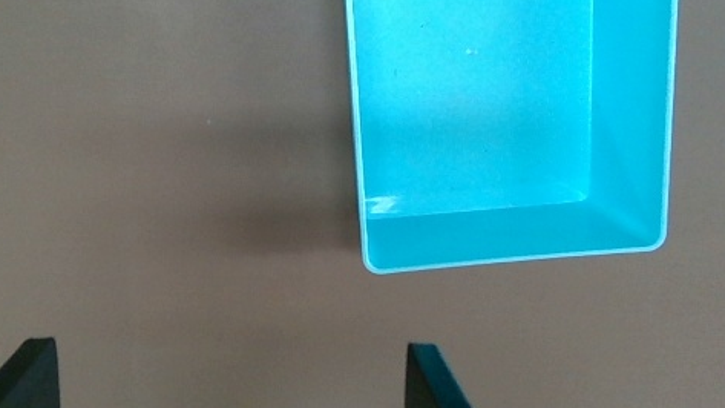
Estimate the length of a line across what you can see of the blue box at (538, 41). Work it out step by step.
True size ~ 24.8 cm
Opposite edges: (350, 54), (674, 33)
Size in the image = sqrt((674 - 350)**2 + (54 - 33)**2) = 325 px
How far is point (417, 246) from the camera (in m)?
0.506
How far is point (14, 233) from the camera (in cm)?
56.9
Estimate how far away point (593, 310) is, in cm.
58.1
